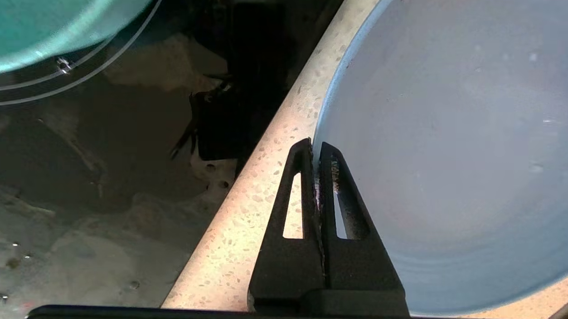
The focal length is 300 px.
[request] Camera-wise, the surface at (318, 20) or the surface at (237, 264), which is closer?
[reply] The surface at (318, 20)
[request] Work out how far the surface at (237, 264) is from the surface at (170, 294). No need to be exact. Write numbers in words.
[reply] Five centimetres
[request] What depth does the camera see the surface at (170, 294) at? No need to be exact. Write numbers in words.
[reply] Eighteen centimetres
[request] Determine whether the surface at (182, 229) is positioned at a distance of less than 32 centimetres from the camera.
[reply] Yes
